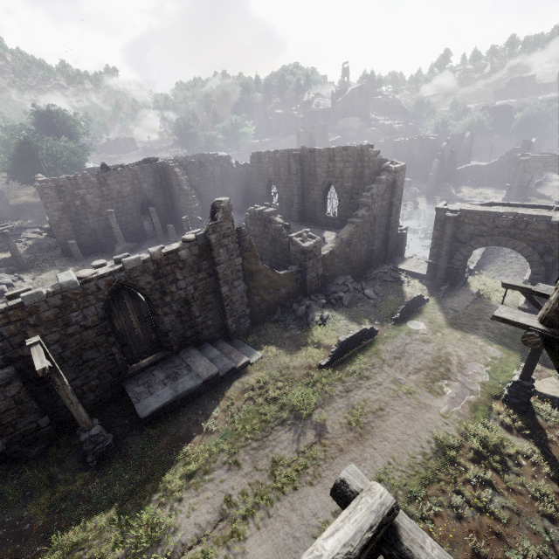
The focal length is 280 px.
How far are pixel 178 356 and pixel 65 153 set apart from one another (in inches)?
1418

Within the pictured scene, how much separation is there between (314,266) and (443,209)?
9191mm

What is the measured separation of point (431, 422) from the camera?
9.56m

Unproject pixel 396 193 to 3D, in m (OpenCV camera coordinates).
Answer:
(8.83, -6.47, 21.02)

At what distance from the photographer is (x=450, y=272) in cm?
1903

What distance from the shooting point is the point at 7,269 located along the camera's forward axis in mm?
20047

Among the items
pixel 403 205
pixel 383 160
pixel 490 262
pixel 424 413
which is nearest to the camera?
pixel 424 413

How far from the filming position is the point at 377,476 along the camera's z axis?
26.5ft

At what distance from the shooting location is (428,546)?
3133 millimetres

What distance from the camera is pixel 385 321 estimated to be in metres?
15.6

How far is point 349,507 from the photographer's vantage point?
3.13 meters

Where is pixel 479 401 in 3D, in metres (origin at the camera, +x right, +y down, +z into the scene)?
(7.39, 4.51, 10.34)

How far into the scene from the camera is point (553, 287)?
6.31 metres

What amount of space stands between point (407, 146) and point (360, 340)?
5547 cm

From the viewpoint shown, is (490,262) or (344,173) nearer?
(344,173)

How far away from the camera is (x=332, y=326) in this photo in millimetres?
15258

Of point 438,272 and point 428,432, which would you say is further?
point 438,272

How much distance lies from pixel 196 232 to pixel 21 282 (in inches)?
616

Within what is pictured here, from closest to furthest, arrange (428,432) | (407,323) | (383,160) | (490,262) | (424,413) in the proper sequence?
(428,432) < (424,413) < (407,323) < (383,160) < (490,262)

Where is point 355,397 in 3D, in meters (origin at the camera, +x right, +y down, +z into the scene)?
(2.87, 4.50, 10.62)

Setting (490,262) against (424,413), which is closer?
(424,413)

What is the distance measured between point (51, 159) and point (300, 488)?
141 feet

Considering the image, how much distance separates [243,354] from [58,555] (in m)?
8.08
